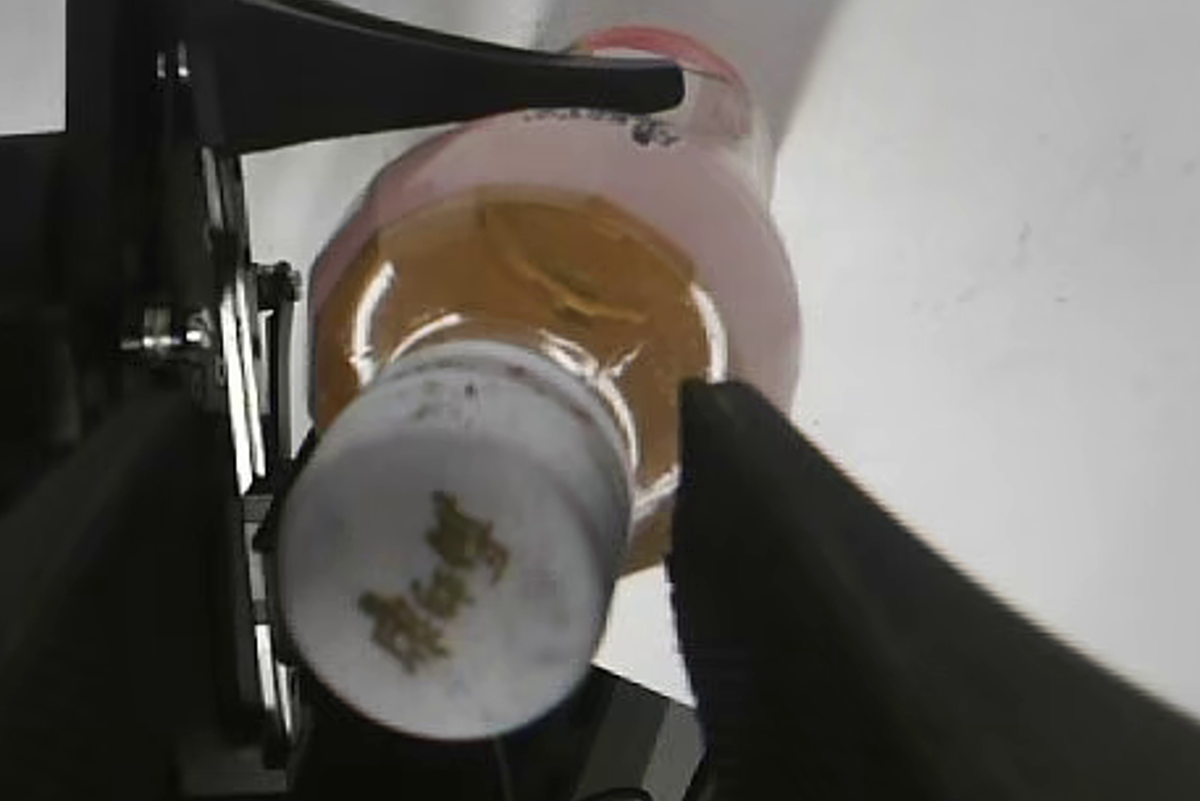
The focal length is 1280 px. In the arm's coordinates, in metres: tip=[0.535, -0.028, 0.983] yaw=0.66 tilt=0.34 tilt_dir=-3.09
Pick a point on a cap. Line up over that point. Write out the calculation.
Cap: pixel (458, 510)
Spot straight below the gripper: (437, 482)
Error right in the picture ≈ 0.008 m
Error up in the picture ≈ 0.008 m, ignoring height (the point only appears below the landing spot because of the viewpoint)
Picture right, in the arm's axes = (cos(yaw), sin(yaw)) = (cos(0.66), sin(0.66)) = (0.790, 0.613)
Picture up, in the arm's axes = (-sin(yaw), cos(yaw)) = (-0.613, 0.790)
Move = error right · picture right + error up · picture up = 0.008 · (0.790, 0.613) + 0.008 · (-0.613, 0.790) = (0.001, 0.011) m
New position = tip + move = (0.535, -0.028) + (0.001, 0.011) = (0.536, -0.017) m
Length of the move = √(0.001² + 0.011²) = 0.011 m
Lined up before the move (within 0.02 m)? 0.011 < 0.02, so yes
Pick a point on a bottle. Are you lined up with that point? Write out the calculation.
Bottle: pixel (523, 292)
Spot straight below the gripper: (437, 482)
Error right in the picture ≈ 0.005 m
Error up in the picture ≈ 0.015 m
Picture right, in the arm's axes = (cos(yaw), sin(yaw)) = (cos(0.66), sin(0.66)) = (0.790, 0.613)
Picture up, in the arm's axes = (-sin(yaw), cos(yaw)) = (-0.613, 0.790)
Move = error right · picture right + error up · picture up = 0.005 · (0.790, 0.613) + 0.015 · (-0.613, 0.790) = (-0.005, 0.015) m
New position = tip + move = (0.535, -0.028) + (-0.005, 0.015) = (0.530, -0.013) m
Length of the move = √((-0.005)² + 0.015²) = 0.016 m
Lined up (within 0.02 m)? 0.016 < 0.02, so yes
